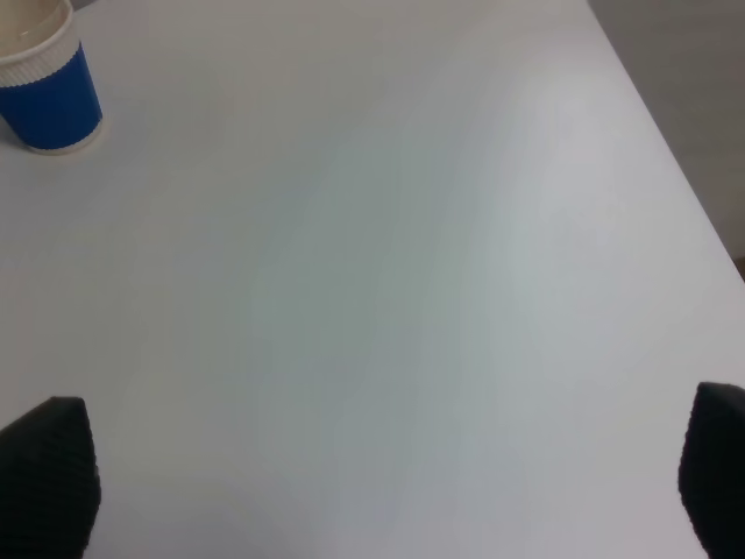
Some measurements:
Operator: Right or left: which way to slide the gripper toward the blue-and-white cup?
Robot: left
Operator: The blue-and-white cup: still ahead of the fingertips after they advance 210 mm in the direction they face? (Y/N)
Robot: Y
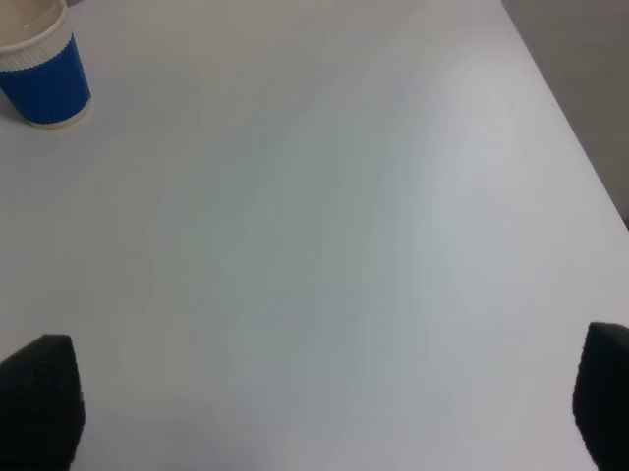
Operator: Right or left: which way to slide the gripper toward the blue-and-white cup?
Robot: left
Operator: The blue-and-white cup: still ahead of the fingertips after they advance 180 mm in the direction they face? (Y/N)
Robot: Y
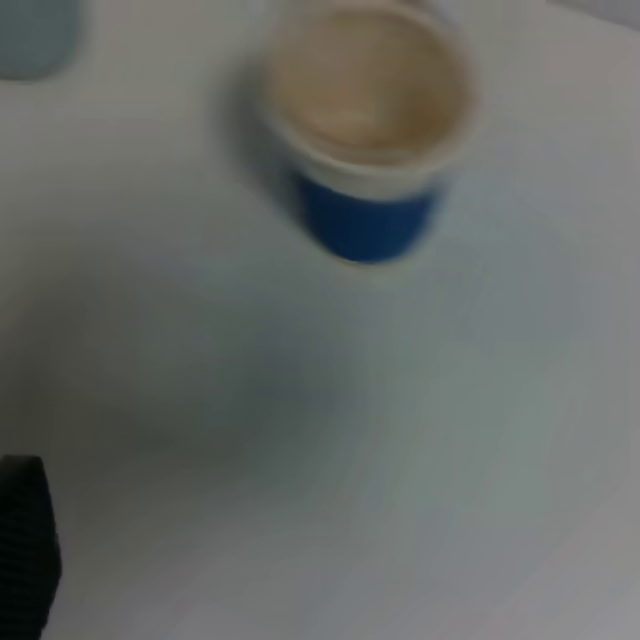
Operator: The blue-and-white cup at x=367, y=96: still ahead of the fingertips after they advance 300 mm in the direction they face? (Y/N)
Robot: N
